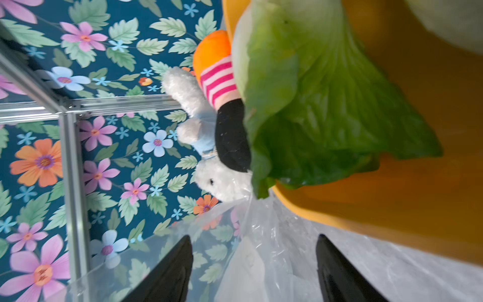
How far is the cabbage located at (327, 114) in front of your fingers, counting only the direction they point?
1.8 centimetres.
What's the spacing between the jaw tips and the yellow tray located at (364, 208)?
7.3 centimetres.
How much lateral travel brings the tool tip in line with the cabbage located at (327, 114)?
Right by 3.8 centimetres.
